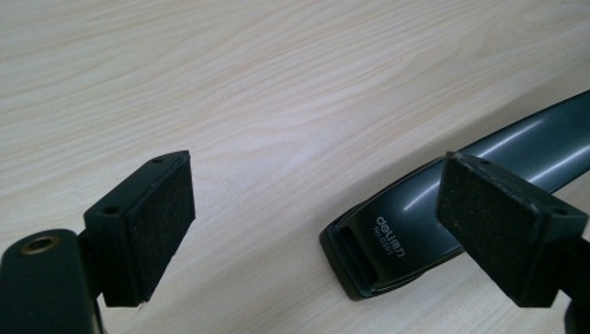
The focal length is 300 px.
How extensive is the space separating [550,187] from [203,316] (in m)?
0.212

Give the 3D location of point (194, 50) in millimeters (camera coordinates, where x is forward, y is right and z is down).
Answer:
(249, -83, -96)

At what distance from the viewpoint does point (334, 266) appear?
180mm

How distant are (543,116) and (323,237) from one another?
158 mm

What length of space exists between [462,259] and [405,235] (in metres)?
0.072

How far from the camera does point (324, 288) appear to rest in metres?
0.178

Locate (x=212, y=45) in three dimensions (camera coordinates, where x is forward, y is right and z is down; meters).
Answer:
(0.253, -0.070, -0.103)

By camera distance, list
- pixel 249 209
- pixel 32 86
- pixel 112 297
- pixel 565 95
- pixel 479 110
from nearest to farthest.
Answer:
pixel 112 297 < pixel 249 209 < pixel 32 86 < pixel 479 110 < pixel 565 95

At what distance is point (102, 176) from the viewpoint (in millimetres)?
193

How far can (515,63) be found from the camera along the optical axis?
28.7 centimetres

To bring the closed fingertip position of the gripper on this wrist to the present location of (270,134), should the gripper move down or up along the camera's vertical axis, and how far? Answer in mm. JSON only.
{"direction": "up", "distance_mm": 26}

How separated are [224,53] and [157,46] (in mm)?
54

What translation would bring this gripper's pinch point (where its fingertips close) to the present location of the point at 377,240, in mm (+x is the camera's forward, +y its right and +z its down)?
(46, 33, 36)

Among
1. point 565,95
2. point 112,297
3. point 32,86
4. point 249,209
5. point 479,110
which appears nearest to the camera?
point 112,297

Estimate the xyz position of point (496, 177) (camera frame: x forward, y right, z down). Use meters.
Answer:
(0.081, 0.054, 0.003)

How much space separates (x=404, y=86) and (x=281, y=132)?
0.117 metres

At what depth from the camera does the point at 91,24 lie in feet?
0.818

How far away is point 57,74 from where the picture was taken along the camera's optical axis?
22.4 cm

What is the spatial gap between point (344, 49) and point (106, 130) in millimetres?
201

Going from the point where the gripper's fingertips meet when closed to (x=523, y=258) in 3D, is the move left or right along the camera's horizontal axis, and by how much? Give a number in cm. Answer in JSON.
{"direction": "right", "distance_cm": 4.4}

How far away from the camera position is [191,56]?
9.68 inches

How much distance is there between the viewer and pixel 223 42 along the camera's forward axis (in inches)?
10.10

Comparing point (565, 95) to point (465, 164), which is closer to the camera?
point (465, 164)

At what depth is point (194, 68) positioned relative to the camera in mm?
240

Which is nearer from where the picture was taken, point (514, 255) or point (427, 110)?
point (514, 255)

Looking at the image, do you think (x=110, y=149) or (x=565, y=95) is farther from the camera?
(x=565, y=95)

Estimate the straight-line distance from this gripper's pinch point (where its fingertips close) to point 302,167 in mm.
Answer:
100
